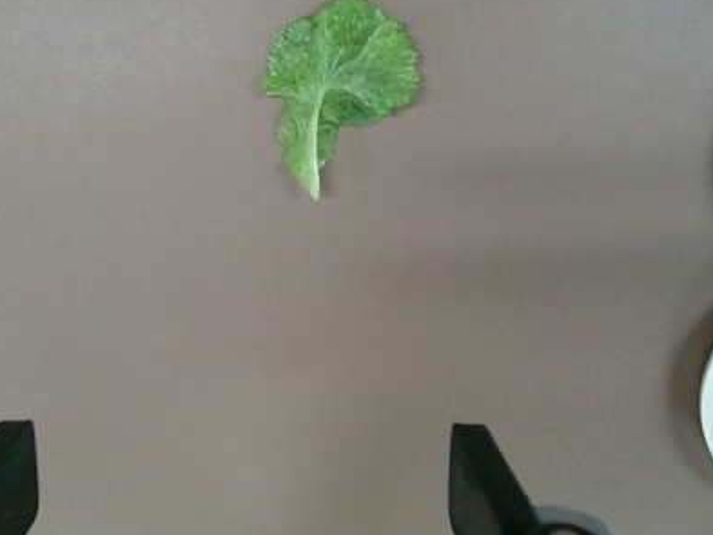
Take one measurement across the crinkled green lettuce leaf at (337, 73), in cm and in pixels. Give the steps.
True size ≈ 13.9 cm
Edge pixels: (278, 135), (391, 18)
Size in the image = √((391 − 278)² + (135 − 18)²) = 163 px
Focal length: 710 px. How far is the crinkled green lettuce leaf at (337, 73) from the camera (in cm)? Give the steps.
Depth = focal length × true size / size in the image = 710 × 13.9 / 163 = 60.5 cm
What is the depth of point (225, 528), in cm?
68.6
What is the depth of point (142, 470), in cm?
68.1
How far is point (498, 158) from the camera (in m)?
0.616
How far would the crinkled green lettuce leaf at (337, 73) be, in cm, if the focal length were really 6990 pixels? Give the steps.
Depth = focal length × true size / size in the image = 6990 × 13.9 / 163 = 596.1 cm
